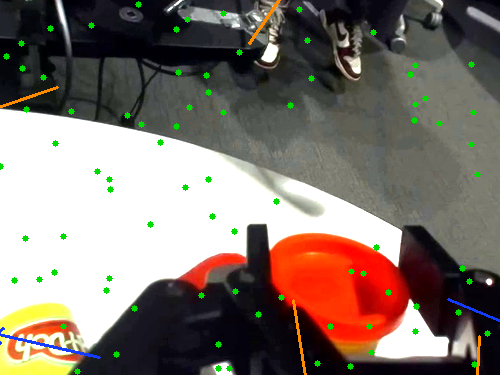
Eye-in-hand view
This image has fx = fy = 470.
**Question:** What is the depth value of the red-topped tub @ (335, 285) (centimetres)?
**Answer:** 16

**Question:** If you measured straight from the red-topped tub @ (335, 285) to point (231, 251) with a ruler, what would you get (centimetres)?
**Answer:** 13

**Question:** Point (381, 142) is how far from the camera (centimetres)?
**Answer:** 160

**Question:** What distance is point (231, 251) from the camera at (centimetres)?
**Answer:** 29

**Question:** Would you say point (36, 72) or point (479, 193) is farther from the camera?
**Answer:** point (479, 193)

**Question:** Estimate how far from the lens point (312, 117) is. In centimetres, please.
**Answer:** 157

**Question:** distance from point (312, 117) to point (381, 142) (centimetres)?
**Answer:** 25

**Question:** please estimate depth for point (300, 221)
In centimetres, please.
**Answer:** 31

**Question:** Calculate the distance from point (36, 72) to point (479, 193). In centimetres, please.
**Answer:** 156

